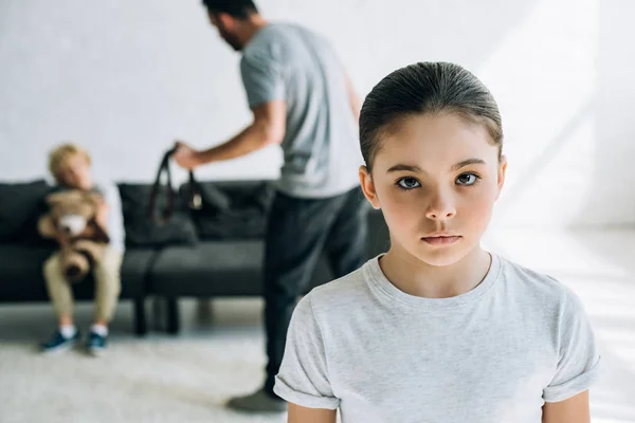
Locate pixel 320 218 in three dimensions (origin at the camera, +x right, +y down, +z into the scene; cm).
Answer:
(1, 2, 243)

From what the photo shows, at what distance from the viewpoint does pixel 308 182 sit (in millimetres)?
2404

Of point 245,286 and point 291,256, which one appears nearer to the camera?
point 291,256

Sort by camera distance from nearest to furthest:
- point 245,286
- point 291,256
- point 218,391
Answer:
point 291,256 < point 218,391 < point 245,286

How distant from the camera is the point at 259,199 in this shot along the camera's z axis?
4137 mm

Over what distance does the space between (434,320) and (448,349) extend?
0.04 meters

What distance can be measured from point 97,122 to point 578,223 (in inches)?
154

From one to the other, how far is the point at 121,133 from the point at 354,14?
1911 mm

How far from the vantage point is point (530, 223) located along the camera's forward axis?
19.5ft

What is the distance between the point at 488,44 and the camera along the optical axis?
557cm

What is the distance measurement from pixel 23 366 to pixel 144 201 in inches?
46.4

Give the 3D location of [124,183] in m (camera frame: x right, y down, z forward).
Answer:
(-1.11, -0.16, 4.15)

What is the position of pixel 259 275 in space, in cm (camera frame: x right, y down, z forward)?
(-28, 31, 354)

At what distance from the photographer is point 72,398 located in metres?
2.91

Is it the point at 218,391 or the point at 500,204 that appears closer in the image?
the point at 218,391

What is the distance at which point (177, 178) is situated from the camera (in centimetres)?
520

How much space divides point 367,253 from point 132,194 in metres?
1.45

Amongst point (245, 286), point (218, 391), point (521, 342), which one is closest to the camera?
point (521, 342)

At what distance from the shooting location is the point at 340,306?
86cm

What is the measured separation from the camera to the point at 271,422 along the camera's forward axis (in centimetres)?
258

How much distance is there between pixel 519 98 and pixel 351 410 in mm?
5158

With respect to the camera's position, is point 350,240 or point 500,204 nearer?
point 350,240

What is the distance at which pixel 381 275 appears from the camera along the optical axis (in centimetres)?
87
